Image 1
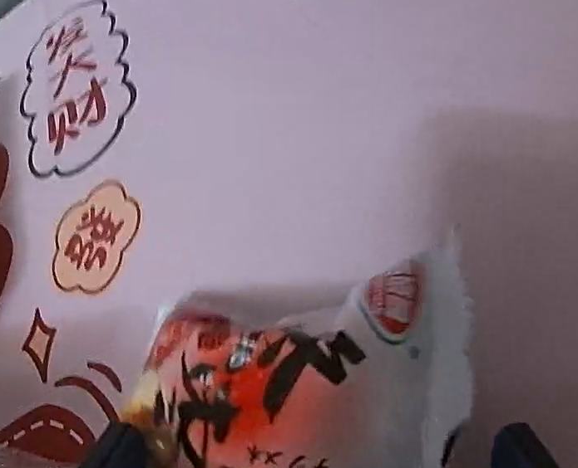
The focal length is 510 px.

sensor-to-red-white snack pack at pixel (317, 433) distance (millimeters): 88
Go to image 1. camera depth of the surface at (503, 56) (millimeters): 188
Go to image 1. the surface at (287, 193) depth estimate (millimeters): 185
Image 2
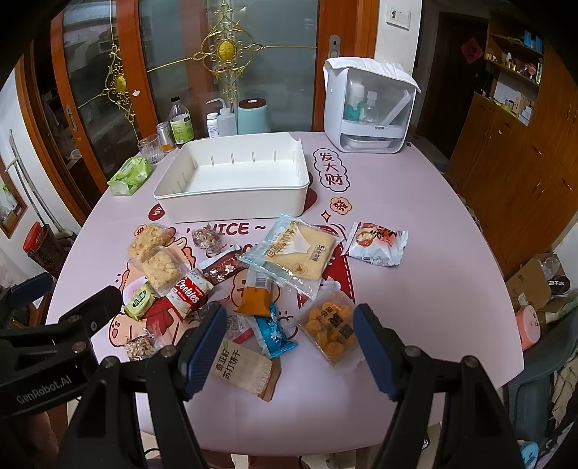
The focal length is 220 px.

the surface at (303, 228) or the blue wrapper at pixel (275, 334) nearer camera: blue wrapper at pixel (275, 334)
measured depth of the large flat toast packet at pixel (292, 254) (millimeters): 352
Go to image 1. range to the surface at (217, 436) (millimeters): 97
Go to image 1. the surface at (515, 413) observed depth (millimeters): 121
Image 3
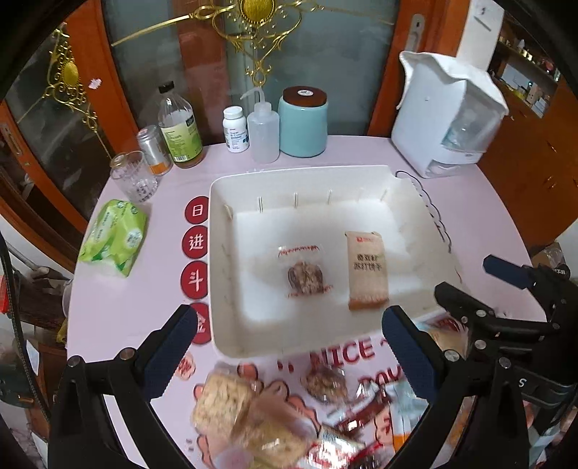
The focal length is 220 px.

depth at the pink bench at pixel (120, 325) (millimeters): 270
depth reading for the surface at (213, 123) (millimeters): 456
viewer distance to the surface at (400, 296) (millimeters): 310
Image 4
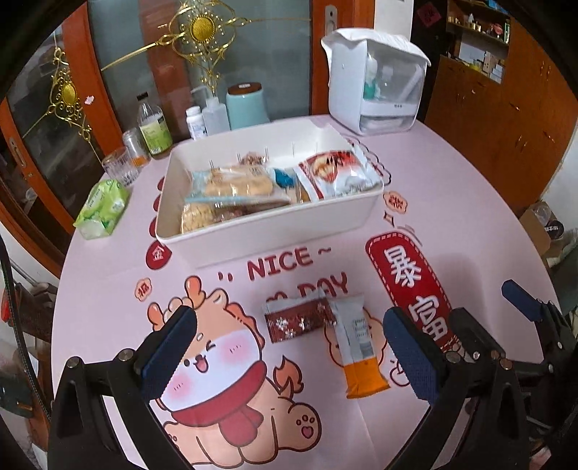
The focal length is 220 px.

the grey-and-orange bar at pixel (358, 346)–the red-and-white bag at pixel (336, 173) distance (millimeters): 225
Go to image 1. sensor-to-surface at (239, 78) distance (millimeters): 232
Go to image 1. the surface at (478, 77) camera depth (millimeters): 186
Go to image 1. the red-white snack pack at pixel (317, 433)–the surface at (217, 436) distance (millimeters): 22
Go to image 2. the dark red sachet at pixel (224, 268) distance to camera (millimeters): 364
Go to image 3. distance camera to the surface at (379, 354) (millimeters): 270
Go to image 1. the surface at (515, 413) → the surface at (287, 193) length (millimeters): 109
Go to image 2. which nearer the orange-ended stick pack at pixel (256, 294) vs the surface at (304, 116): orange-ended stick pack at pixel (256, 294)
